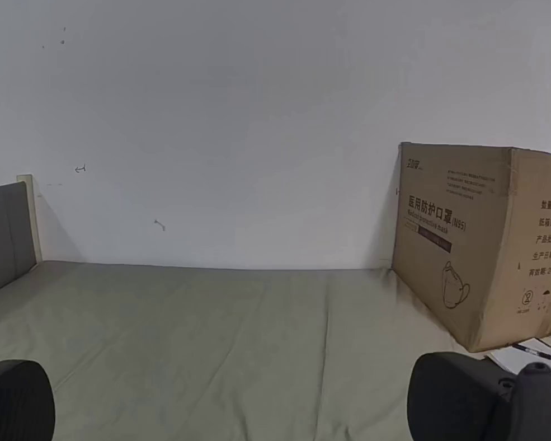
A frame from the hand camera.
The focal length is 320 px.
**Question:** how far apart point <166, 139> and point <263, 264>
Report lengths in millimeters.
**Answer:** 602 mm

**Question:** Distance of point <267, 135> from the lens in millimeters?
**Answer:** 1123 mm

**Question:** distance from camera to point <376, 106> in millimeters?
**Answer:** 1122 mm

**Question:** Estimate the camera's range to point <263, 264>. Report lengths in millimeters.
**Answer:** 1230 mm

